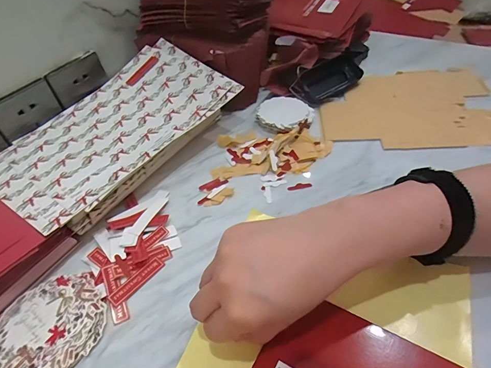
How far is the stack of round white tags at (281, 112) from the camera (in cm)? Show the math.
Edge pixels: (255, 115), (314, 115)
Actual size ~ 8.5 cm
Apparent size = 314 - 255 = 59 px
Focal length ~ 330 px
Depth = focal length * actual size / apparent size = 330 * 8.5 / 59 = 47.5 cm
